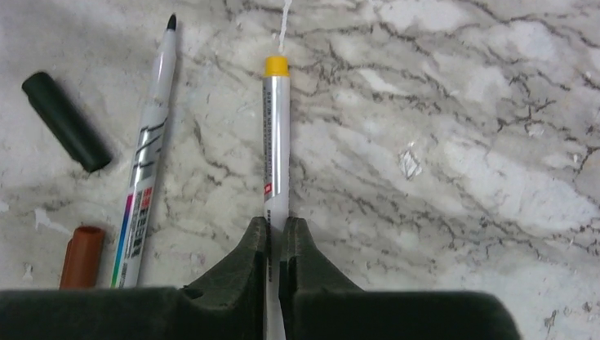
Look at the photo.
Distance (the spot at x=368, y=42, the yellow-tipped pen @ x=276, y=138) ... 55 mm
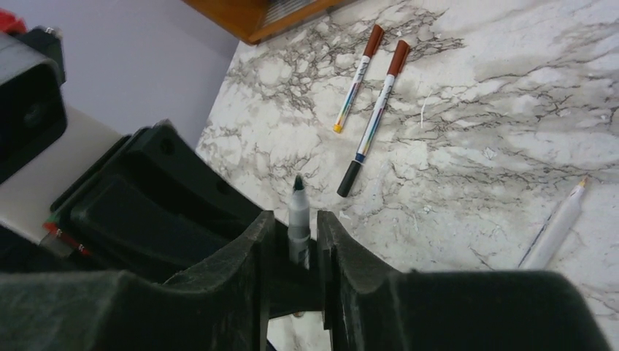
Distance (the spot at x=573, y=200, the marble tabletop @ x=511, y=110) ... 87 mm
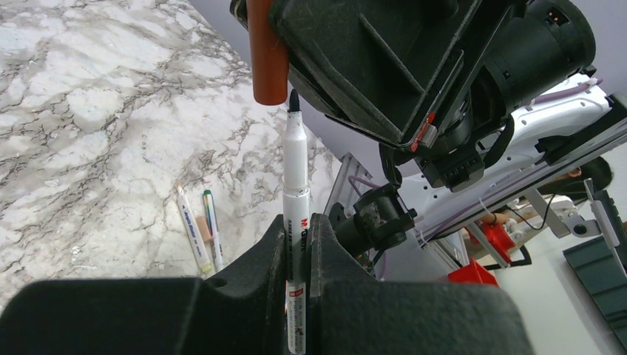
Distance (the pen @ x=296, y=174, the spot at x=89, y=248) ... 267 mm
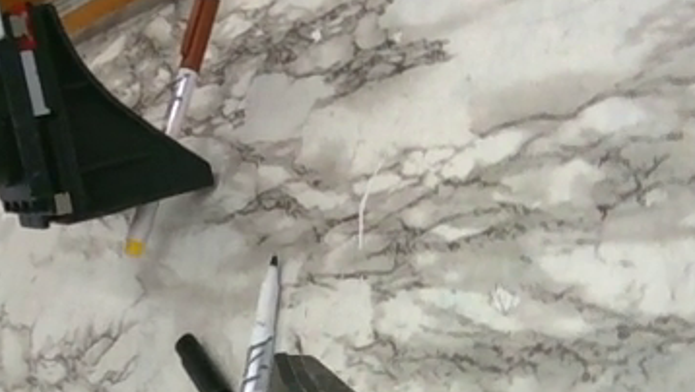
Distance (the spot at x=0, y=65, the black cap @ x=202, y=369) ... 159 mm
